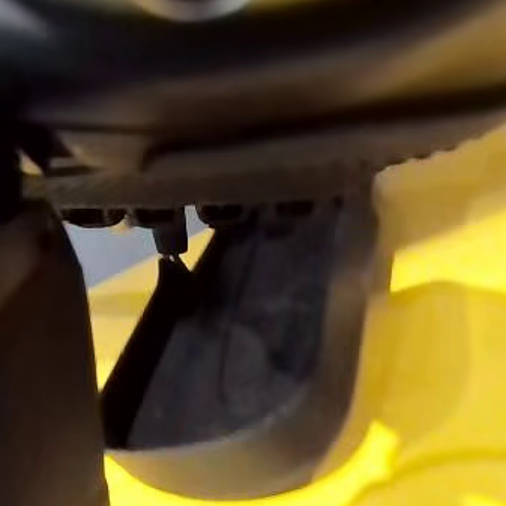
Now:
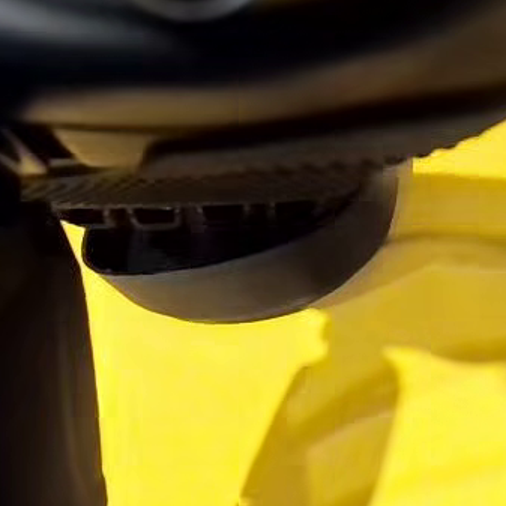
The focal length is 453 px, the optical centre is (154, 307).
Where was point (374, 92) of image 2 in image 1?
on the gripper
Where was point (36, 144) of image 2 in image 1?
on the gripper
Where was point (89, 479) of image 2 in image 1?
on the gripper
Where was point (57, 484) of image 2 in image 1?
on the gripper
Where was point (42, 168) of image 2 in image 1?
on the gripper
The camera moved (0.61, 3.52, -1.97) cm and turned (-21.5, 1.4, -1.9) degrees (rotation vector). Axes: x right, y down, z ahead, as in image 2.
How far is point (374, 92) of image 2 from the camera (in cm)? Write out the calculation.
Match in image 1: it moves with the camera, so can't triangulate
Depth by eye ≈ 4.9 cm
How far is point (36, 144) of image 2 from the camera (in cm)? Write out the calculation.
Match in image 1: it moves with the camera, so can't triangulate
Depth by eye ≈ 5.3 cm
